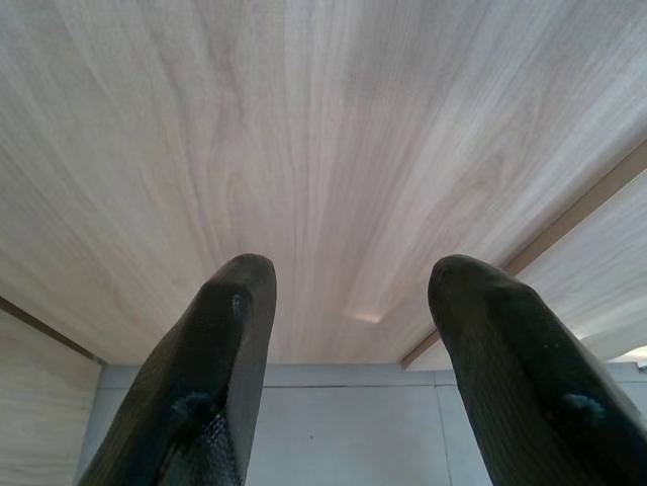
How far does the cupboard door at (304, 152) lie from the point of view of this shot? Somewhere near 0.22 m.
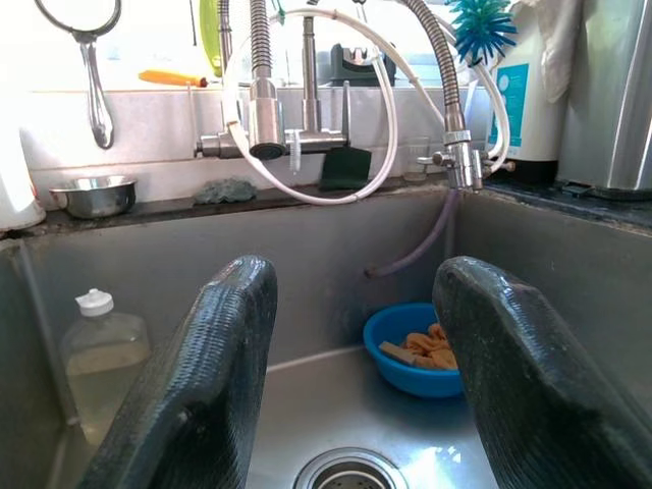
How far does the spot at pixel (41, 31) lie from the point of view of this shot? Somewhere near 0.44 m.
